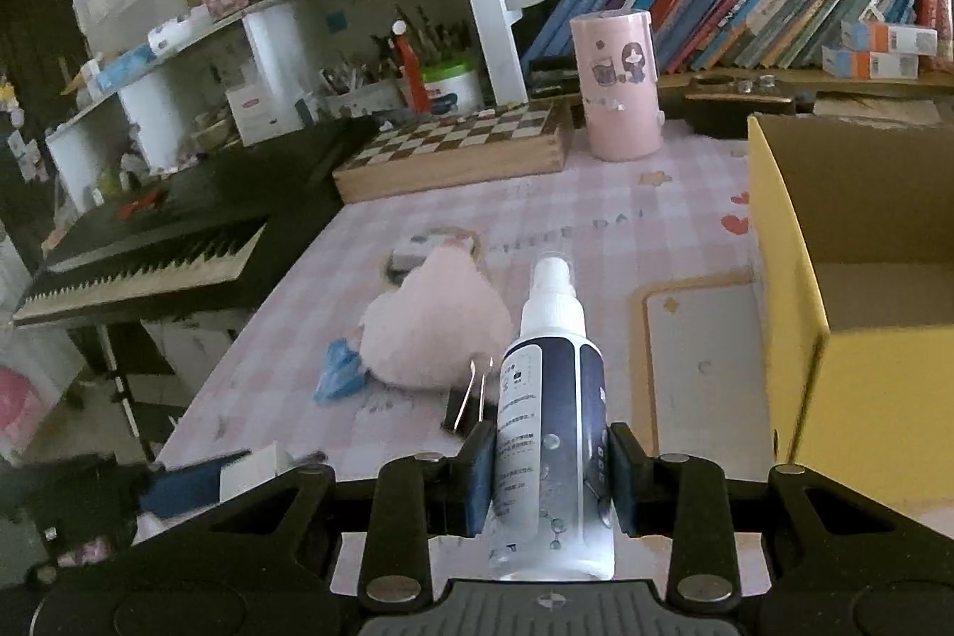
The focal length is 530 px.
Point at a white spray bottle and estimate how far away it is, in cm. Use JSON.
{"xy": [553, 533], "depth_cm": 10.3}
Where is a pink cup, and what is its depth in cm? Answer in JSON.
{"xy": [612, 40], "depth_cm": 50.4}
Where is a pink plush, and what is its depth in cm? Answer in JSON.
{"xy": [423, 332], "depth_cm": 31.1}
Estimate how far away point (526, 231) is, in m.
0.49
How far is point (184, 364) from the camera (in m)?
1.28
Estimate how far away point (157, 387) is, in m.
1.37
